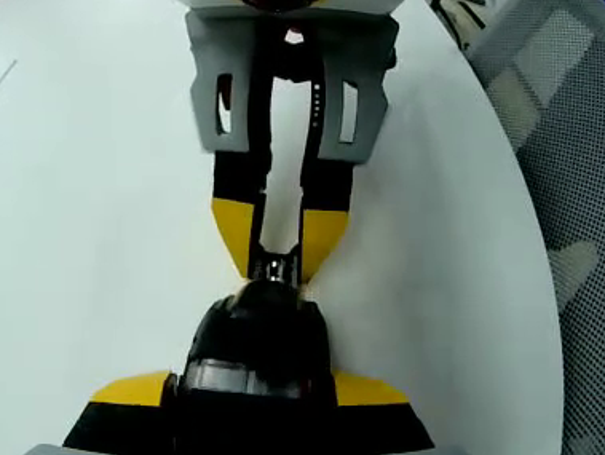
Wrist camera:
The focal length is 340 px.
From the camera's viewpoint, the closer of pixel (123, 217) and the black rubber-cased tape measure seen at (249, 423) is the black rubber-cased tape measure seen at (249, 423).
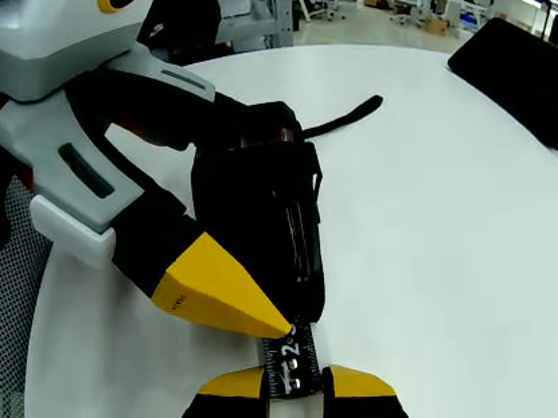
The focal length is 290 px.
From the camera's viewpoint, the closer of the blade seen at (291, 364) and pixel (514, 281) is the blade seen at (291, 364).
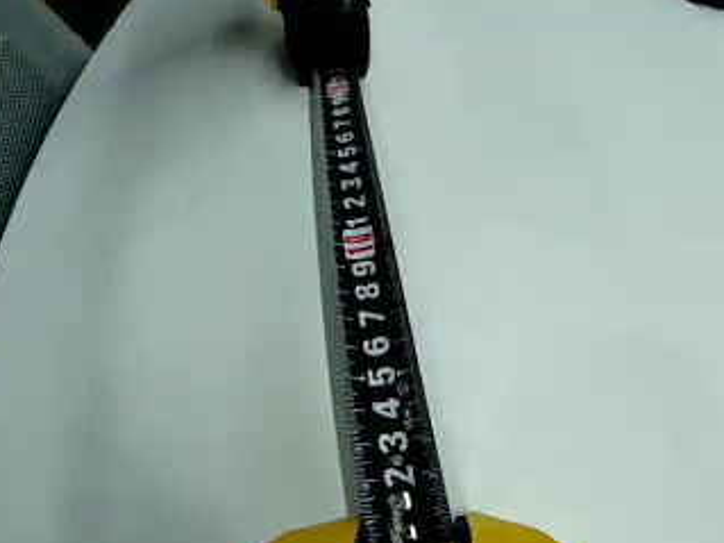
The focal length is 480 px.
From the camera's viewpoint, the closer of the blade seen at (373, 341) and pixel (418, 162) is the blade seen at (373, 341).
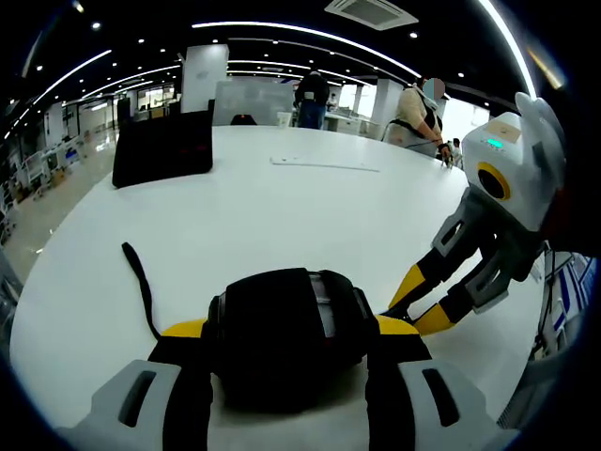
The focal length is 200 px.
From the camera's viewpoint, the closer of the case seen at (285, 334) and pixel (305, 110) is the case seen at (285, 334).
